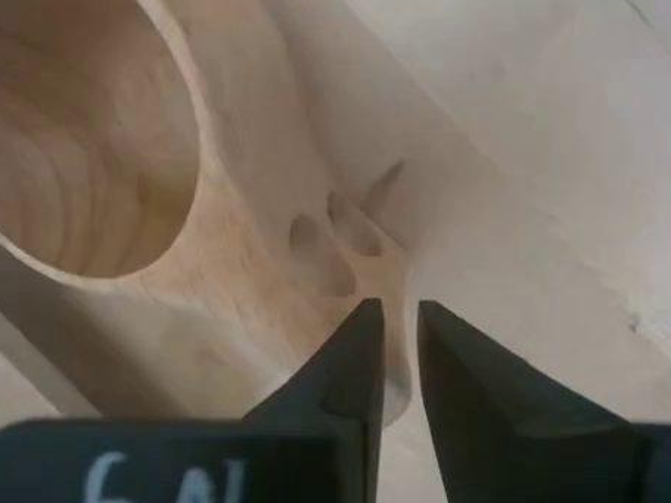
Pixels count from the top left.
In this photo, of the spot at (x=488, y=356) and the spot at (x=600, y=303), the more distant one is the spot at (x=600, y=303).
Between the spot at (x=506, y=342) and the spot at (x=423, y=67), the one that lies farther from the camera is the spot at (x=506, y=342).
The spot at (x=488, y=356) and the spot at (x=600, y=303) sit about 9.5 centimeters from each other.
